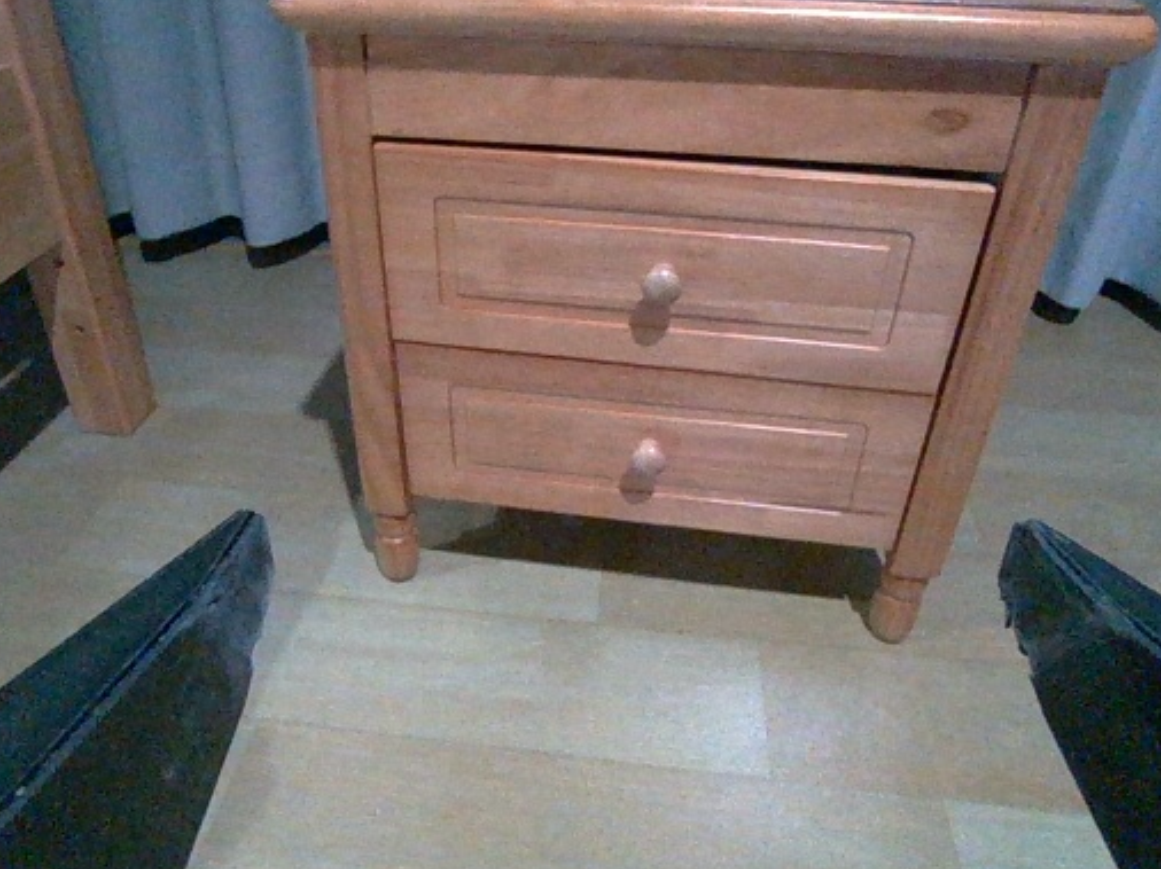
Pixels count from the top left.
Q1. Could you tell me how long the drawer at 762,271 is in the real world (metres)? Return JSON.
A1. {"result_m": 0.347}

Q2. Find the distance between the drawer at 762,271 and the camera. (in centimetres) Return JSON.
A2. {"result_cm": 53.6}

